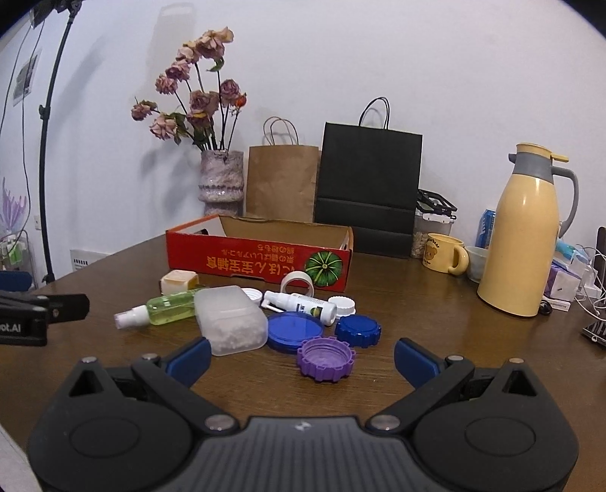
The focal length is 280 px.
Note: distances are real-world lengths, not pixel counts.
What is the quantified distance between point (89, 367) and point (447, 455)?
100 mm

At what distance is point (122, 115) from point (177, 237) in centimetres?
81.1

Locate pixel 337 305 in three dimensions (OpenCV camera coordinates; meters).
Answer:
(0.043, 0.042, 0.362)

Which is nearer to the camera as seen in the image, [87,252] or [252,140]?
[252,140]

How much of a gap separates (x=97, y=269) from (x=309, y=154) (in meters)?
0.59

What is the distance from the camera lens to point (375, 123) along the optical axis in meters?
0.71

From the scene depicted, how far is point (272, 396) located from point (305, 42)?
915 mm

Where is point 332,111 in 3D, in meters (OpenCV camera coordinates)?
(0.079, -0.466, 0.714)

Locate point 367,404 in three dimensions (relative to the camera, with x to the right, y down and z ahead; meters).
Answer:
(0.054, 0.112, 0.219)

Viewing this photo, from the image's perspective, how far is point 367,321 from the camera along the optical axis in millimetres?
328

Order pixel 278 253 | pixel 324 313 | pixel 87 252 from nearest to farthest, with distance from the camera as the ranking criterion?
pixel 324 313 → pixel 278 253 → pixel 87 252

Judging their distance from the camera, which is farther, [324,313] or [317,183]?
[317,183]

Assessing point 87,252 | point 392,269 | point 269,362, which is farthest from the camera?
point 87,252

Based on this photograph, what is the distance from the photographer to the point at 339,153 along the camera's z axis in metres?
0.66

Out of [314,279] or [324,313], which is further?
[314,279]

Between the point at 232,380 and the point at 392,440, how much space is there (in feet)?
0.70

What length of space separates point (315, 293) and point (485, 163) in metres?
0.69

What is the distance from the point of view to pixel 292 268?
44.6 cm

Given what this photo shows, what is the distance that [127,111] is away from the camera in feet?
2.59

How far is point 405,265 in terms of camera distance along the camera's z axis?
2.082ft

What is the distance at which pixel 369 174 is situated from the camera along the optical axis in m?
0.66

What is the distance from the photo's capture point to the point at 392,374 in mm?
259

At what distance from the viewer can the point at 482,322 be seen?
1.234ft
